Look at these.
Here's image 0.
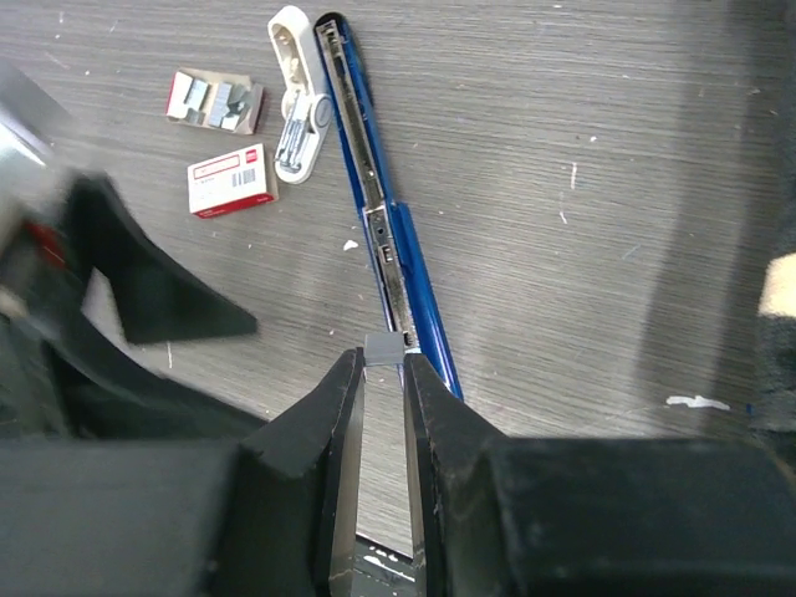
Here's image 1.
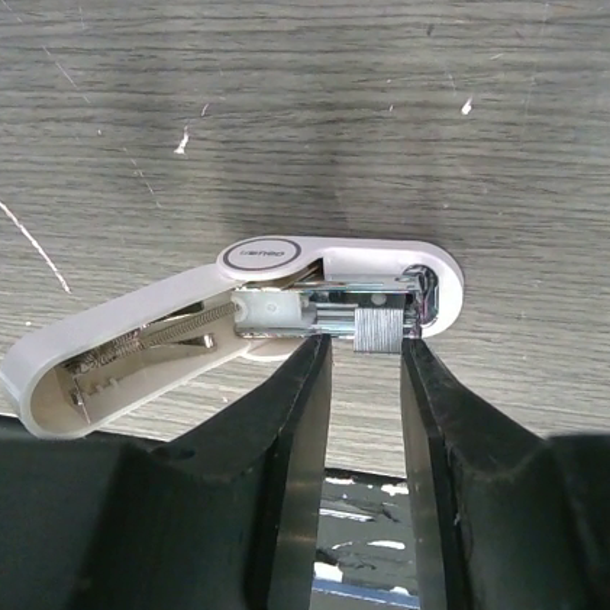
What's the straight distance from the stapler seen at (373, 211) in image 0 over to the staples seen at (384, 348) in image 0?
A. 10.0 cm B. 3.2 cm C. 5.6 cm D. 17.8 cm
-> D
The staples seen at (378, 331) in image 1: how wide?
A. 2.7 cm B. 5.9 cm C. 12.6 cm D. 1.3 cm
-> D
